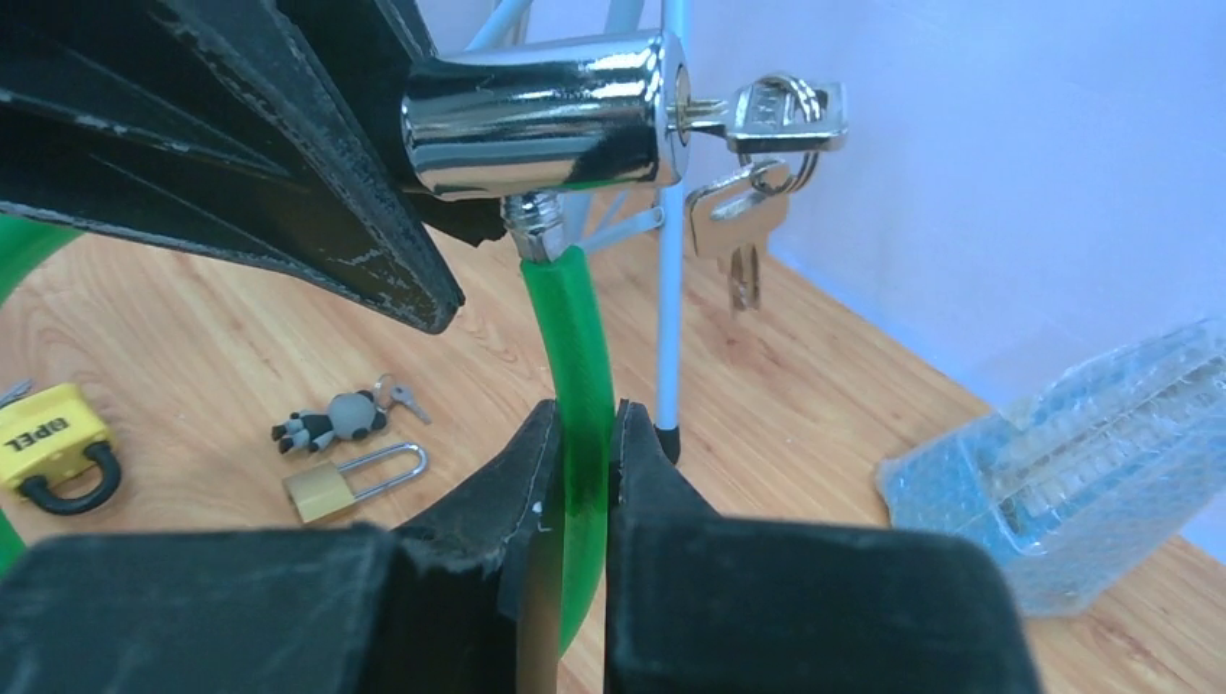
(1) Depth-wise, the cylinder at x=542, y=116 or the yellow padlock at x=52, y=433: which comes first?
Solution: The cylinder
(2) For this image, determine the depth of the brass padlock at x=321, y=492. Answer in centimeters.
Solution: Around 31.5 cm
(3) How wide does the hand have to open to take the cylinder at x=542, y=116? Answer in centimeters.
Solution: Around 2.0 cm
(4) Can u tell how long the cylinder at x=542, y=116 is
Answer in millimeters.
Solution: Around 40 mm
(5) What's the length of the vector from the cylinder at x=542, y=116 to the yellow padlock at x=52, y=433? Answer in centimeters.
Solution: Around 32.9 cm
